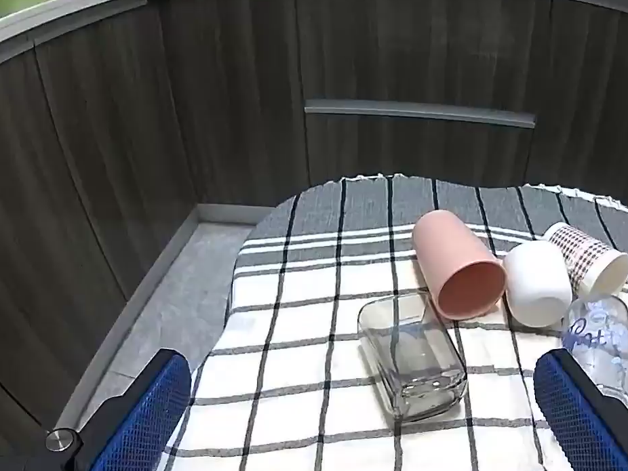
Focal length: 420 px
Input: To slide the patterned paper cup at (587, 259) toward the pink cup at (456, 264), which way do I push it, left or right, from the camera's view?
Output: left
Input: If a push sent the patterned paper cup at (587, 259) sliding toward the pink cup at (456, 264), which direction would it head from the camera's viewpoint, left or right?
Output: left
